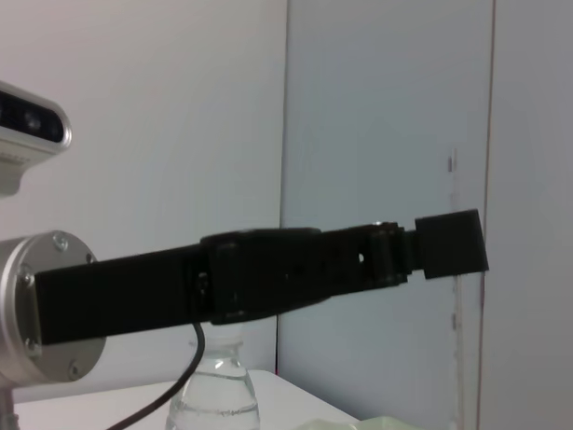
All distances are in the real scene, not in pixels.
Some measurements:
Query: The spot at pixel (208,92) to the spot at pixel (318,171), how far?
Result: about 7.5 inches
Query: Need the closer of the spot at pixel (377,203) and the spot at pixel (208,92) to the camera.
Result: the spot at pixel (377,203)
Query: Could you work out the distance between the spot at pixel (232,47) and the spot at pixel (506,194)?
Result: about 18.4 inches
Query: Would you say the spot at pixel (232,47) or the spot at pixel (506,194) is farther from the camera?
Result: the spot at pixel (232,47)
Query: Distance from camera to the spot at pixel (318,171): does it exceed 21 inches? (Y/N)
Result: Y
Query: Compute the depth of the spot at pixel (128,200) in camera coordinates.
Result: about 29.5 inches
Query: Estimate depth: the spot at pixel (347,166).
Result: about 28.6 inches
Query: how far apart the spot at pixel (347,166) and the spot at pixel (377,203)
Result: about 3.1 inches
